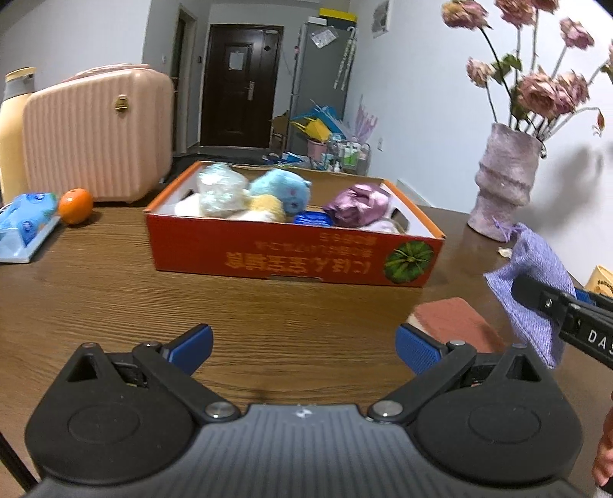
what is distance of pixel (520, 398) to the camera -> 5.1 cm.
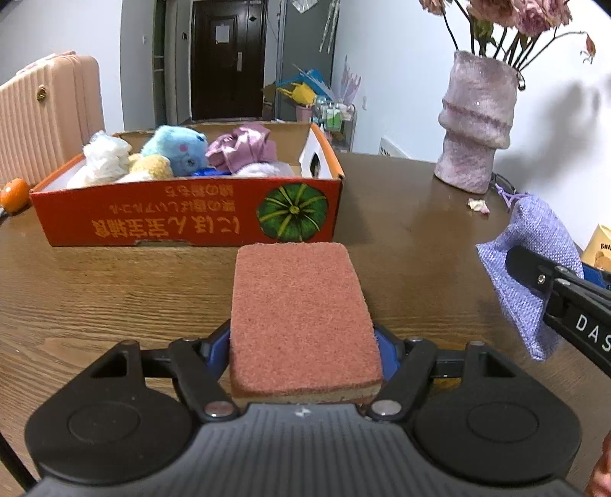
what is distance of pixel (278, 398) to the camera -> 10.5 cm.
